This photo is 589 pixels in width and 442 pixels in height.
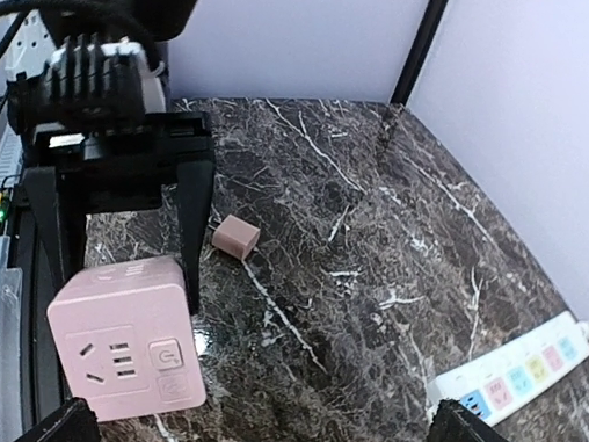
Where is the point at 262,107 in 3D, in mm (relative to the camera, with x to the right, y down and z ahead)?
(-58, -214, 728)

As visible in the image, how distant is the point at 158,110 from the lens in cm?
21.5

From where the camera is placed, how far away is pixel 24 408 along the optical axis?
0.893 feet

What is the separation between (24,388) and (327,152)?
0.559 m

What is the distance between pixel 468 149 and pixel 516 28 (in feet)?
0.886

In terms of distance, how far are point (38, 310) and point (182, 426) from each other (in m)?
0.191

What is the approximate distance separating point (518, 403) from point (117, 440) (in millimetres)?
420

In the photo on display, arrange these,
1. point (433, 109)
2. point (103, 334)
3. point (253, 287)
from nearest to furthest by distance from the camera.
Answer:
1. point (103, 334)
2. point (253, 287)
3. point (433, 109)

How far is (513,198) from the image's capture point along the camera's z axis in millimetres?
683

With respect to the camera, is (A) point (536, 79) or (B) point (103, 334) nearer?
(B) point (103, 334)

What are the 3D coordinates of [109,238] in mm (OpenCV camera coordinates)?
(-218, 20, 434)

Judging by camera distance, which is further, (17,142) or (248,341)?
(17,142)

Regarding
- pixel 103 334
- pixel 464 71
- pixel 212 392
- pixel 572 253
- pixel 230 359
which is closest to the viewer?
pixel 103 334

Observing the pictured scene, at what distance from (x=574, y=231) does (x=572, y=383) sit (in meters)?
0.256

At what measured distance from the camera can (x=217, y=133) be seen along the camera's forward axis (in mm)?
630

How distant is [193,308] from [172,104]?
56.5 centimetres

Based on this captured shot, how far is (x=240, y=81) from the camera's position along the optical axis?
760mm

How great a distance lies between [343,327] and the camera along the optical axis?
432 mm

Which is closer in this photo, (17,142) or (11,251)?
(11,251)

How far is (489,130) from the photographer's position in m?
0.719

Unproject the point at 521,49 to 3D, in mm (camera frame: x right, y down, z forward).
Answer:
(430, -319, 619)

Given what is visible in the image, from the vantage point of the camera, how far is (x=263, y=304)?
429 mm

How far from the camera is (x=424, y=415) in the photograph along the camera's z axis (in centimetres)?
37.5
